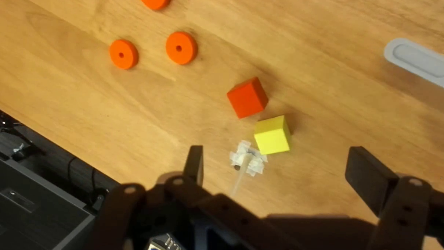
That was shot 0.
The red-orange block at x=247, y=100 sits 29 cm from the camera.
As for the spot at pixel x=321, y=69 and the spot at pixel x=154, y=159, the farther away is the spot at pixel x=154, y=159.
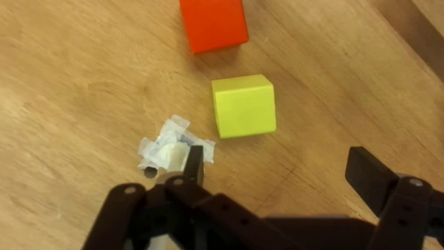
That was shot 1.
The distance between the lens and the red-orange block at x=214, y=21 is 14 cm.
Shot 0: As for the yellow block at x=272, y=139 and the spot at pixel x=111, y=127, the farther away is the spot at pixel x=111, y=127.
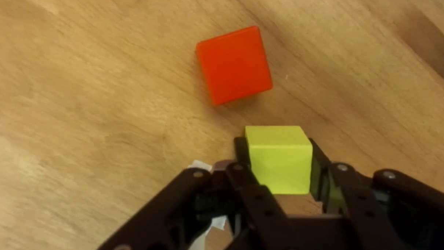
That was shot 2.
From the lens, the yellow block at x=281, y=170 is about 15 cm away.
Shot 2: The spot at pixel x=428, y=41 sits 17 cm from the camera.
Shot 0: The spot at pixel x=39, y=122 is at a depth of 46 cm.
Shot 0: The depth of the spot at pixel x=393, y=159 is 29 cm.
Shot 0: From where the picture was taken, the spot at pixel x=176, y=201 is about 11 cm away.
